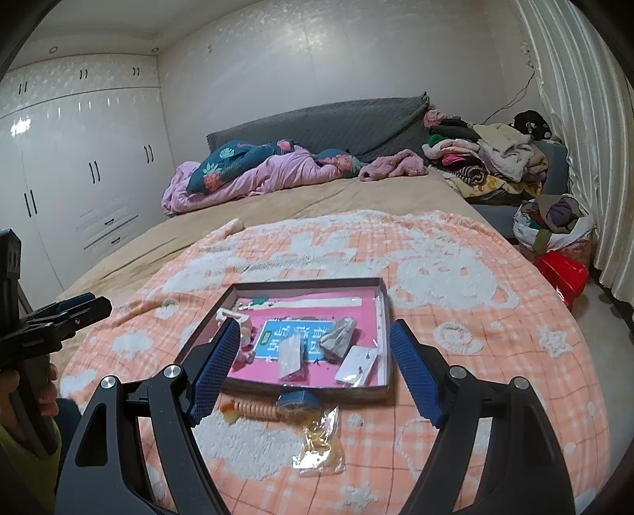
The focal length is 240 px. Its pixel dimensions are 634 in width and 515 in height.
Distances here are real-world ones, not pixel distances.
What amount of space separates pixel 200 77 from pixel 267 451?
3.14 meters

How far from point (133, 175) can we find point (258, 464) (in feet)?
9.32

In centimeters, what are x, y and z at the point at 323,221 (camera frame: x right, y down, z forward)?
(3.1, -13.6, 83.9)

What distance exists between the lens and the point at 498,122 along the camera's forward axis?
1.43 meters

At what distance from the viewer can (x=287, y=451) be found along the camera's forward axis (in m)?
0.21

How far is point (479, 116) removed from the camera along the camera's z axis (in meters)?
1.50

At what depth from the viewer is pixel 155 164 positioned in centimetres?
225.0

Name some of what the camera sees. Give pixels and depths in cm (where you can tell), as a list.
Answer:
- red bag (563, 273)
- tray (305, 282): 45.6 cm

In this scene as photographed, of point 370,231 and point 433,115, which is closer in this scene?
point 370,231

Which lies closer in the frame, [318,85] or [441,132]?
[441,132]

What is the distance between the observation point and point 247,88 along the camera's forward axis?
1956mm

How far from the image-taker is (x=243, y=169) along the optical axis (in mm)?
1540

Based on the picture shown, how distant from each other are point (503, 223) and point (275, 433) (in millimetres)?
1652

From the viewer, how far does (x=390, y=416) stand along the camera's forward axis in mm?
226

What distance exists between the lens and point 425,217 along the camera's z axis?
719 millimetres

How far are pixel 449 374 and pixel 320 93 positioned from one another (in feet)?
7.87

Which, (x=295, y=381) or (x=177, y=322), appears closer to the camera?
(x=295, y=381)

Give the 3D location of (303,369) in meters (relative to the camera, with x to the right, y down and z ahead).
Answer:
(-0.015, 0.140, 0.293)
